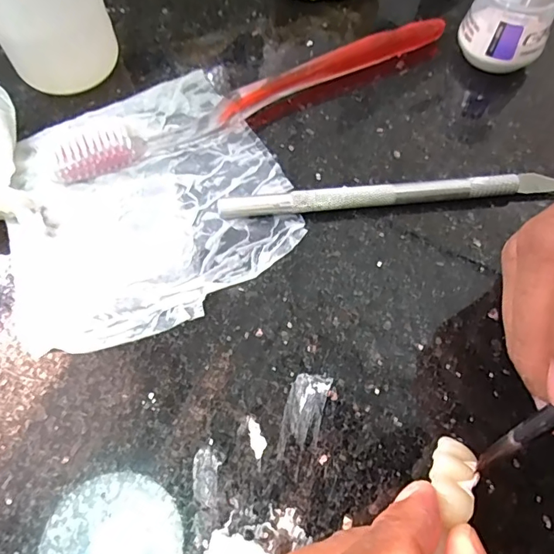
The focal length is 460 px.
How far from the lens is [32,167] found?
19.3 cm

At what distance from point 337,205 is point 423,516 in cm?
10.9

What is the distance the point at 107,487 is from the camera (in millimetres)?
138

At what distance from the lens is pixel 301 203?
0.177 meters

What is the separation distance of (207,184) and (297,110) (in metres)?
0.055

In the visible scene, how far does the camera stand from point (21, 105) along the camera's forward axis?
21.1cm

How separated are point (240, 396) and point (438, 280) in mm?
82

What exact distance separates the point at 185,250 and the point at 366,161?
8.4cm

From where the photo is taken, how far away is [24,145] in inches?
7.80

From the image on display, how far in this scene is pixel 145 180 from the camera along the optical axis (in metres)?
0.190

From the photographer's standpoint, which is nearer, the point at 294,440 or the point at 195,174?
the point at 294,440

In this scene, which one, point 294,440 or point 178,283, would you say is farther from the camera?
point 178,283

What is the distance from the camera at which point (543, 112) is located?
0.204 meters

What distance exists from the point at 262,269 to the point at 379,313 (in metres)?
0.045

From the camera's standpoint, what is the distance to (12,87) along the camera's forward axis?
0.216m

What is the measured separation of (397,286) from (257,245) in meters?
0.054

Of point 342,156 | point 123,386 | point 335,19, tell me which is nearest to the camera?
point 123,386

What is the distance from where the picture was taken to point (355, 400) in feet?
0.490

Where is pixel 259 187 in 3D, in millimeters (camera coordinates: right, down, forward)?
(-7, -36, 189)

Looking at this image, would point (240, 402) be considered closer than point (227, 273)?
Yes

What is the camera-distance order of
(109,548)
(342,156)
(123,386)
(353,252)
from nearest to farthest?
(109,548) < (123,386) < (353,252) < (342,156)

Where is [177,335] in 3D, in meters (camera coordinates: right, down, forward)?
(-0.035, 0.020, 0.160)

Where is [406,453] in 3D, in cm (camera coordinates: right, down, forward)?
(3.9, 5.4, 14.2)
